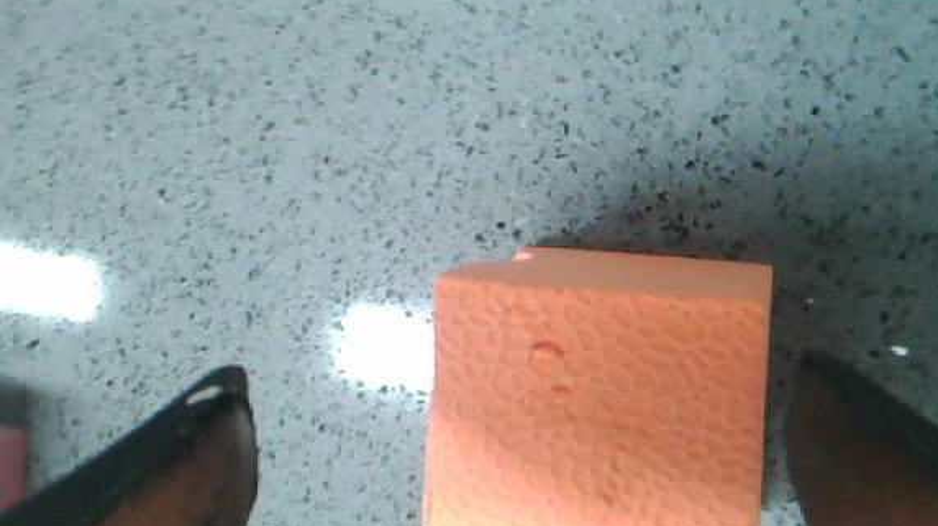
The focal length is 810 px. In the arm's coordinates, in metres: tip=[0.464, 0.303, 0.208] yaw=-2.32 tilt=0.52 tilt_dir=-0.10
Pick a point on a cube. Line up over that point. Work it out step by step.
Cube: pixel (599, 425)
Where the gripper would land: (588, 388)
Offset right in the picture ≈ 0.002 m
Offset up in the picture ≈ -0.006 m
Picture right, in the arm's axes = (cos(yaw), sin(yaw)) = (cos(-2.32), sin(-2.32)) = (-0.681, -0.732)
Picture up, in the arm's axes = (-sin(yaw), cos(yaw)) = (0.732, -0.681)
Move = offset right × picture right + offset up × picture up = 0.002 × (-0.681, -0.732) + (-0.006) × (0.732, -0.681) = (-0.006, 0.003) m
Goal = tip + move = (0.464, 0.303) + (-0.006, 0.003) = (0.458, 0.306) m
Distance to move = √((-0.006)² + 0.003²) = 0.007 m
Already lined up (within 0.02 m)? 0.007 < 0.02, so yes
